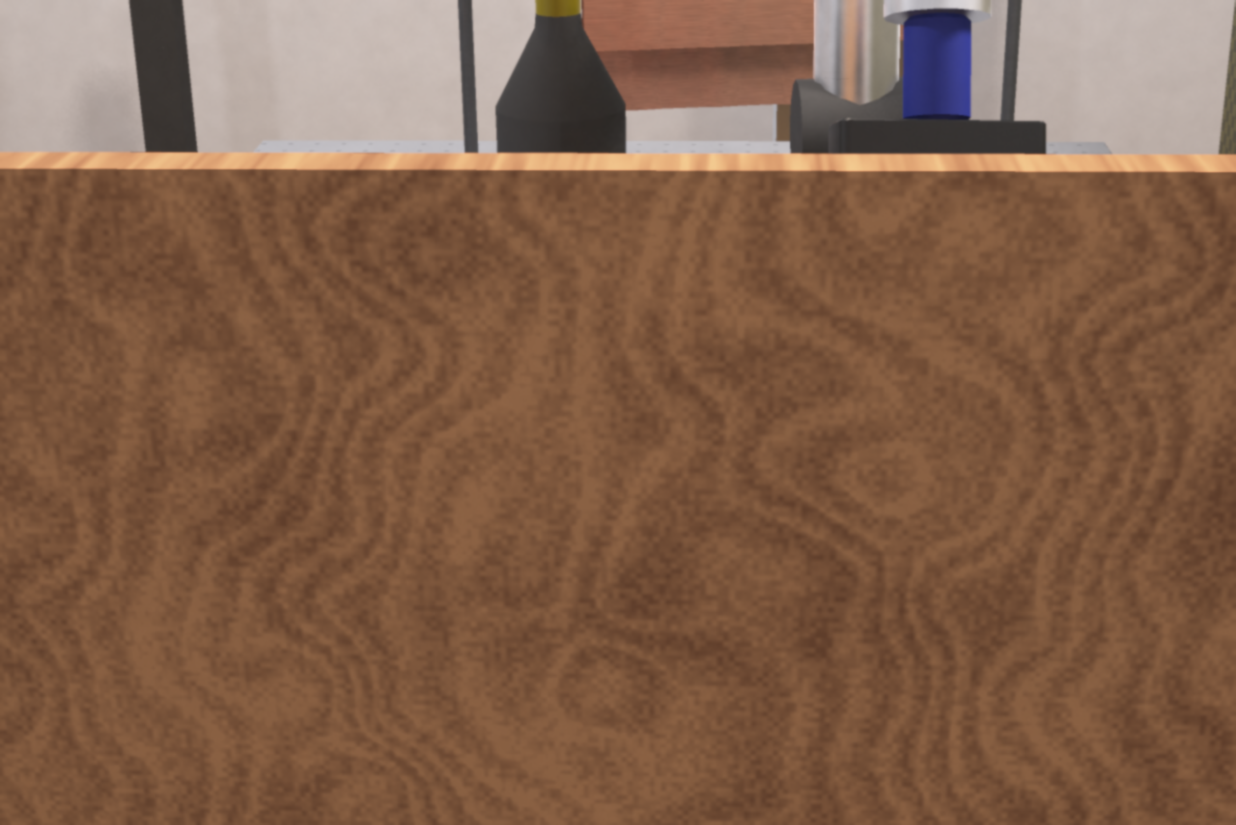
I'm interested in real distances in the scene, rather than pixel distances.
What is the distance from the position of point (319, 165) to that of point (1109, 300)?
9.97 inches

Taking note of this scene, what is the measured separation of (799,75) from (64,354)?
120.5cm

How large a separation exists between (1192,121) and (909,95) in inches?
137.61

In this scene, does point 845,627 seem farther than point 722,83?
No

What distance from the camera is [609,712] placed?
2.228ft

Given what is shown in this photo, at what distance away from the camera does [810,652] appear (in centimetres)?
66.5

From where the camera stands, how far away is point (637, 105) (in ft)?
5.746

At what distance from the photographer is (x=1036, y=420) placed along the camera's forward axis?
62.7 centimetres

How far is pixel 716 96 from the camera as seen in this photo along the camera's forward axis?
69.14 inches

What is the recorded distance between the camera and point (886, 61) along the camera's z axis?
1.427 m

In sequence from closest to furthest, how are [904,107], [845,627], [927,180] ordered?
[927,180] < [845,627] < [904,107]

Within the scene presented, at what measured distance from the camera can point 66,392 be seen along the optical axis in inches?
25.36

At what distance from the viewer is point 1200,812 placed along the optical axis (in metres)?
0.680

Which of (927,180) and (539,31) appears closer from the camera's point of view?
(927,180)

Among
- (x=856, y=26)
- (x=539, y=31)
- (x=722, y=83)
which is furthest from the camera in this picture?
(x=722, y=83)

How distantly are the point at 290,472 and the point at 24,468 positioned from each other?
0.091m

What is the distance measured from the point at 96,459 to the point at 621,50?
1144 mm

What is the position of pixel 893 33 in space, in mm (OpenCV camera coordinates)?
(203, -279, 1426)

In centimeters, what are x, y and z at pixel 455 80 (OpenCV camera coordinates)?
(-36.0, -73.3, 427.7)

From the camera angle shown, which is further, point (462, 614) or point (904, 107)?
point (904, 107)

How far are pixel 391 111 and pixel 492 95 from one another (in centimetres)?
22.8

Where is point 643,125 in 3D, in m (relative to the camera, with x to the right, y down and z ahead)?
(0.057, -0.645, 4.341)

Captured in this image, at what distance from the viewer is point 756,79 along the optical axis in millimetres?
1755
